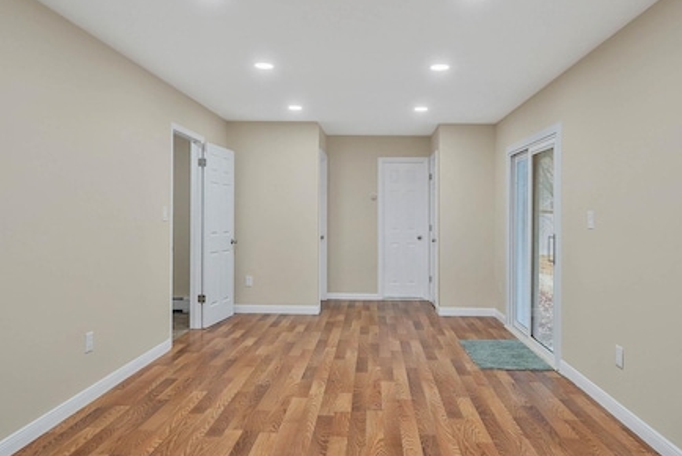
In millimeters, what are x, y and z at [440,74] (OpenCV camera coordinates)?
(821, -1252, 3717)

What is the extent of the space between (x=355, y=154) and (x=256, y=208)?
1729 mm

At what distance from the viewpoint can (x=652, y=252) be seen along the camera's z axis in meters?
2.40

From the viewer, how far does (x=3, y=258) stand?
240cm

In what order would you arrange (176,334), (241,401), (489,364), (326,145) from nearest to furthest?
1. (241,401)
2. (489,364)
3. (176,334)
4. (326,145)

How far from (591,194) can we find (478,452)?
190 cm

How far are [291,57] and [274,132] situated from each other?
245 centimetres

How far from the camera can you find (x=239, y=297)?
591cm

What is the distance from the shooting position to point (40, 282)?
2.64 metres

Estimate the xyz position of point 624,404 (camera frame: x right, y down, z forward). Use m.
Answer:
(1.68, 1.04, 2.65)

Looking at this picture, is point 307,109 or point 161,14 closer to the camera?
point 161,14

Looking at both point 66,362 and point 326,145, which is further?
point 326,145

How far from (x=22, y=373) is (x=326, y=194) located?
4.57 m

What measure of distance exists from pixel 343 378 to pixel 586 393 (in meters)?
1.72

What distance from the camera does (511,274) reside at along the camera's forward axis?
4.99m

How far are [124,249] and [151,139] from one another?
0.98 m

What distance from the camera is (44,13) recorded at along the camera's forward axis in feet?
8.75

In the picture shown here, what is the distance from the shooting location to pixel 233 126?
587 centimetres

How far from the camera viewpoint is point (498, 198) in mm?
5409

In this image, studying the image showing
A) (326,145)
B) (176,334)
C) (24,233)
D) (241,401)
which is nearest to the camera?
(24,233)

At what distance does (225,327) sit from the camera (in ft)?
16.8

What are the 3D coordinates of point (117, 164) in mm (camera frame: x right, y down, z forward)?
(-1597, -458, 3392)
